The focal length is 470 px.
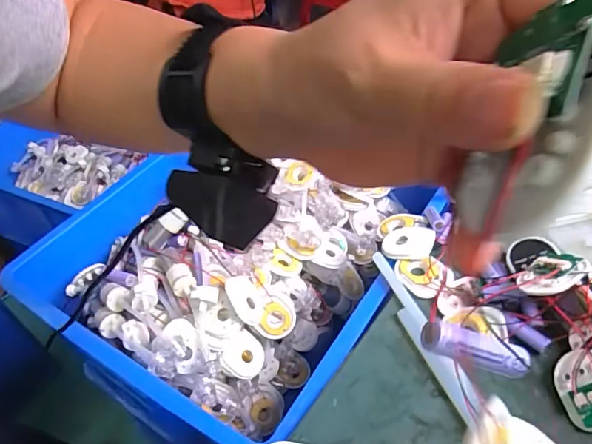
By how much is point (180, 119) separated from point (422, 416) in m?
0.310

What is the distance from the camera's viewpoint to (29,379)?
1.128 meters

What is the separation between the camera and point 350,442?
37.9 centimetres

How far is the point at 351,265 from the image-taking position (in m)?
0.705

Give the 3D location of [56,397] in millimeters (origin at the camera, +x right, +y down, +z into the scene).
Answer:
(-580, 427, 1153)

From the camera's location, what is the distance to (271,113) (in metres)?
0.168

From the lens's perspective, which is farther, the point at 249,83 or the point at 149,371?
the point at 149,371

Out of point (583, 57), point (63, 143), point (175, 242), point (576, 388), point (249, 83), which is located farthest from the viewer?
point (63, 143)

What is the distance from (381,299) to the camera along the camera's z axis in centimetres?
49.7

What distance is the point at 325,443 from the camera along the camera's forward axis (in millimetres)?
379

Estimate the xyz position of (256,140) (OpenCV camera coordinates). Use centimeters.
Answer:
(-1.7, -3.5, 20.0)

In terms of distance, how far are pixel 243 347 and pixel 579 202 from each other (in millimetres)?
399

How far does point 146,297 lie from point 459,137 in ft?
1.506

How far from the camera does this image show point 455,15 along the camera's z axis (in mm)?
129

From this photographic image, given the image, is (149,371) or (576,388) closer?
(576,388)

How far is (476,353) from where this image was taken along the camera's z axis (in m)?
0.192

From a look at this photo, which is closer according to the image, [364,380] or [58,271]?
[364,380]

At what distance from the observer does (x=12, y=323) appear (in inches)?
44.10

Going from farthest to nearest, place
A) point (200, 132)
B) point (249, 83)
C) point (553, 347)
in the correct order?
point (553, 347) > point (200, 132) > point (249, 83)

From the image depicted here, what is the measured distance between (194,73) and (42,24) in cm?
10.1

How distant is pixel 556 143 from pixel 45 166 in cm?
144.7

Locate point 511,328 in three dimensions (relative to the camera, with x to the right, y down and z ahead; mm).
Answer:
(193, 95, 410)

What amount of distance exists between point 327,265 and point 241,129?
0.447m
